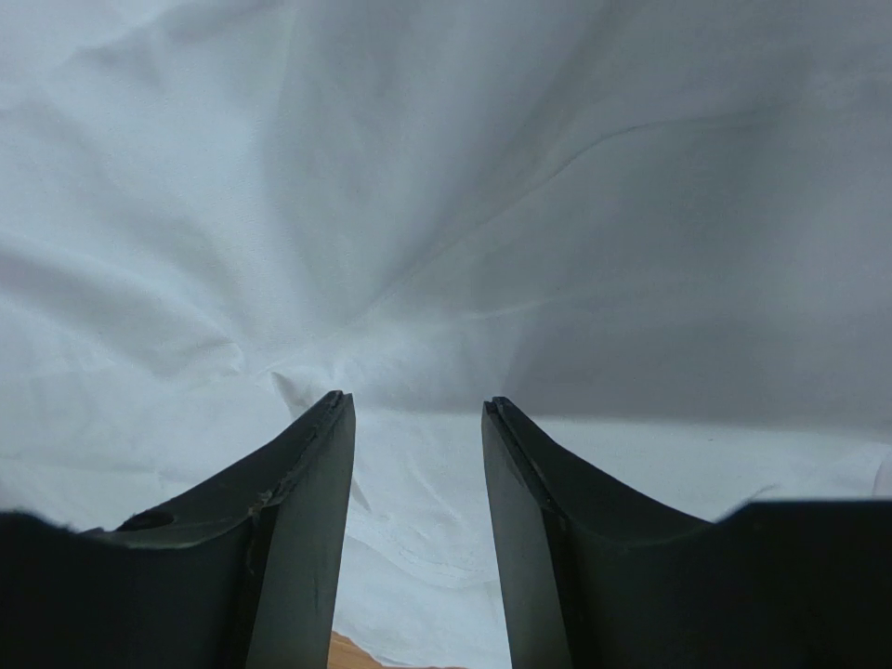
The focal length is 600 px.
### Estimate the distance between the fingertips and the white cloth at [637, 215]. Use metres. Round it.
0.07 meters.

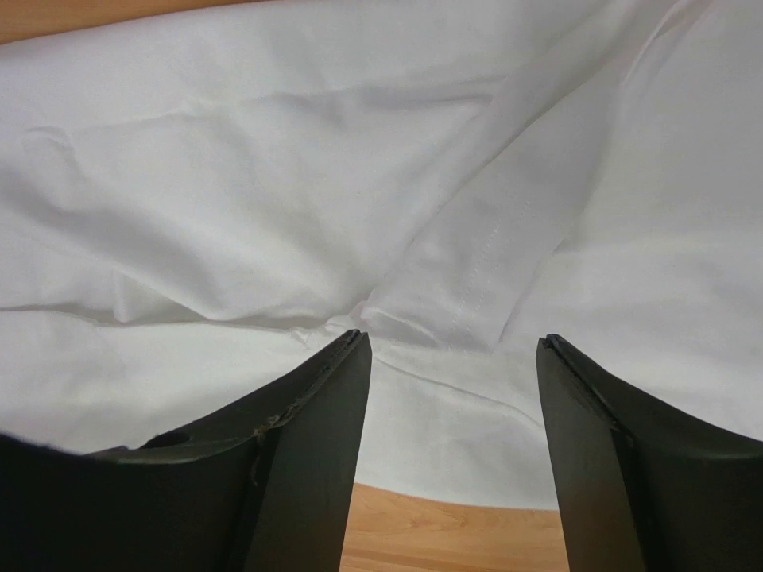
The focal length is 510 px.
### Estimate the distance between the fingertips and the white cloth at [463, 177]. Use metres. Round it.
0.08 meters.

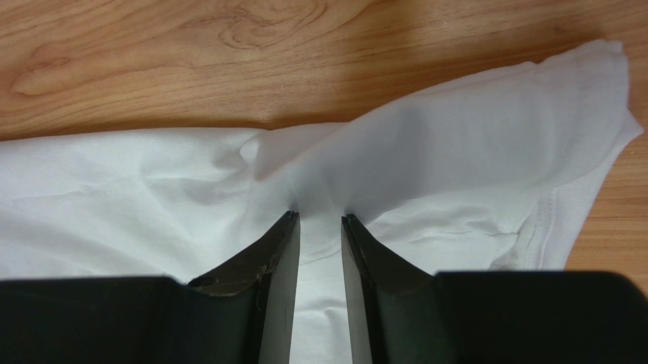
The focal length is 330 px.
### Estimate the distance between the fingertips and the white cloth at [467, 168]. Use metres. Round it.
0.07 meters.

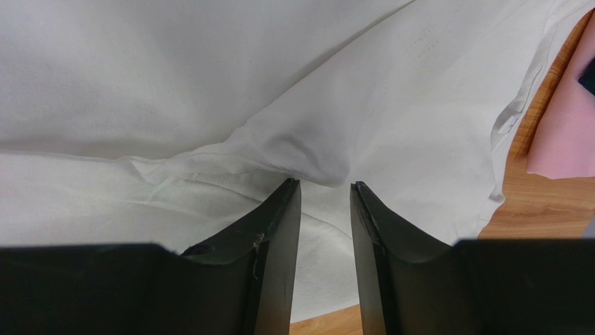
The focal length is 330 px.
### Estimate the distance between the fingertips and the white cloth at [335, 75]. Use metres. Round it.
0.05 meters.

